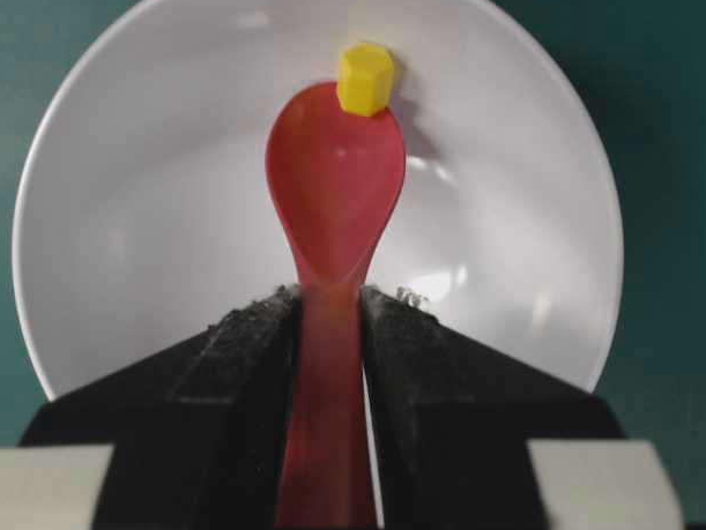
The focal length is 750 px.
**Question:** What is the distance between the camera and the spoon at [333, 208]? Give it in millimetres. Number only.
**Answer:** 167

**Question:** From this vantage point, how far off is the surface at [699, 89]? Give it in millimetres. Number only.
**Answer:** 241

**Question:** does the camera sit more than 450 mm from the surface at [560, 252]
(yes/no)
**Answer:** No

